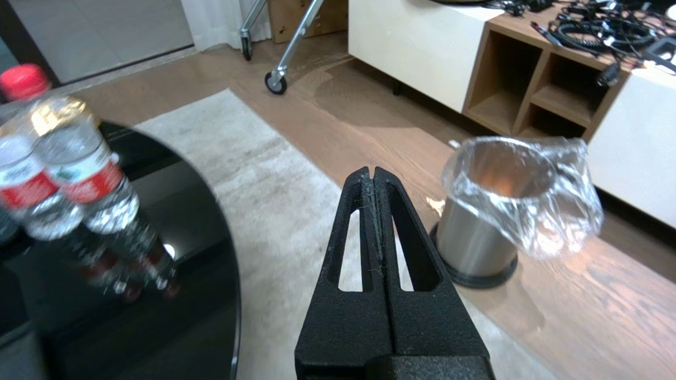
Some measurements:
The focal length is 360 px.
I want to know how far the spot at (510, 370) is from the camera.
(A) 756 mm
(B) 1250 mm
A
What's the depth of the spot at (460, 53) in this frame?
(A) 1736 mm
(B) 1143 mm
B
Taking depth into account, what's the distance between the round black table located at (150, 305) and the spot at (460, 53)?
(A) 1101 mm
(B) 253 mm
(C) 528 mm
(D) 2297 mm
A
